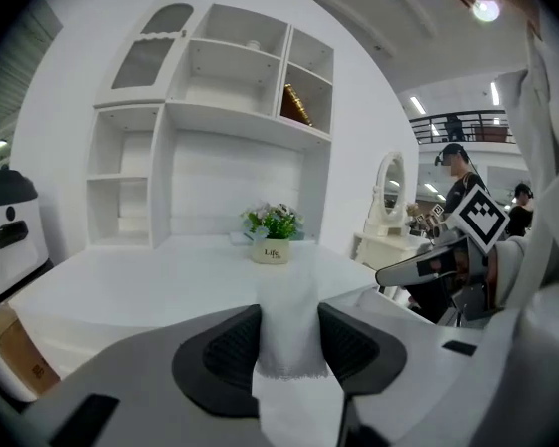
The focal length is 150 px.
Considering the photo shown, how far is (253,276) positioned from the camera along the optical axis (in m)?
0.358

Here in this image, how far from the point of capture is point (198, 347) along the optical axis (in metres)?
0.046

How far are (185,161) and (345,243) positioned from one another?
47.43 inches

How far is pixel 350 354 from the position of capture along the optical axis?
0.183 feet

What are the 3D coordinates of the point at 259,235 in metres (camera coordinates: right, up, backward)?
(-0.053, -0.032, -0.385)

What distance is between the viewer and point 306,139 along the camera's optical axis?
654mm

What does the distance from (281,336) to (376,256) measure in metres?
1.184

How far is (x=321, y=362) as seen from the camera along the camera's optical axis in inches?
2.91

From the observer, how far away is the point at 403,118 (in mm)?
1276

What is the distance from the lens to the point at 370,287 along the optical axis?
0.349 metres

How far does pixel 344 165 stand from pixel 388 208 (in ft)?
2.714

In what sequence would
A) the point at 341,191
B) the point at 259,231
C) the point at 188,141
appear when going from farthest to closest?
1. the point at 341,191
2. the point at 188,141
3. the point at 259,231

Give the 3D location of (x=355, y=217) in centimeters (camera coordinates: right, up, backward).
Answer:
(62.3, 5.8, -114.3)

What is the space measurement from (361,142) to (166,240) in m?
1.408

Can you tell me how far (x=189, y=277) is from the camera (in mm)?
316

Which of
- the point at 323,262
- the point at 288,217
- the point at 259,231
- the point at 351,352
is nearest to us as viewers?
the point at 351,352

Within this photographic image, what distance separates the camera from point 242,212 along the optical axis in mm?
773

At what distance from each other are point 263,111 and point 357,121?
2.685 feet

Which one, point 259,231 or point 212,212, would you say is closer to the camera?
point 259,231

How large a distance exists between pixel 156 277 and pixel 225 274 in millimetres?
167

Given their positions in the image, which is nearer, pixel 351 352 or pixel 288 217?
pixel 351 352

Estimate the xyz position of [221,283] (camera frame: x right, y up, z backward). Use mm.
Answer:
(-132, -134, -312)

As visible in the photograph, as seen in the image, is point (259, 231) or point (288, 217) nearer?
point (259, 231)
